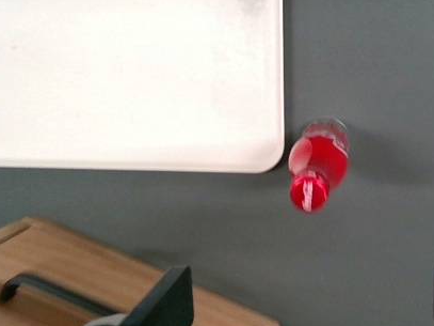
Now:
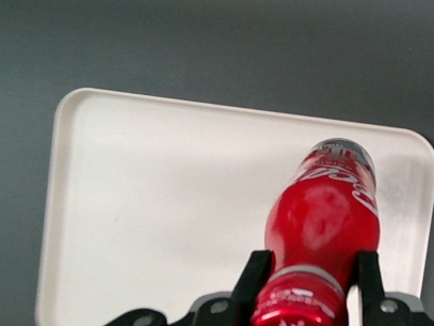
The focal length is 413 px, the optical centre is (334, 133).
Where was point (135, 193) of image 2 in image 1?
[24, 16]
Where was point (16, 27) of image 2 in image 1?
out of view
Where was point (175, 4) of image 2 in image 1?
out of view
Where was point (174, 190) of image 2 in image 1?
[59, 7]
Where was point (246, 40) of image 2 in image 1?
out of view
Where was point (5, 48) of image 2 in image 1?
out of view
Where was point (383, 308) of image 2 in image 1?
on the gripper
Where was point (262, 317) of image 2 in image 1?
moved
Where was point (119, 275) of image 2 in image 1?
[26, 92]
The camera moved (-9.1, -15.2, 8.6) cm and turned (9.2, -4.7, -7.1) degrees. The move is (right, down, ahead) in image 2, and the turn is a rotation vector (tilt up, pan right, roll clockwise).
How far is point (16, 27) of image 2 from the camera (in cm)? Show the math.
In image 1: out of view, so can't triangulate
Estimated depth: about 41.9 cm
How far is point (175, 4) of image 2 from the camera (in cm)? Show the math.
In image 1: out of view, so can't triangulate
Estimated depth: about 39.7 cm
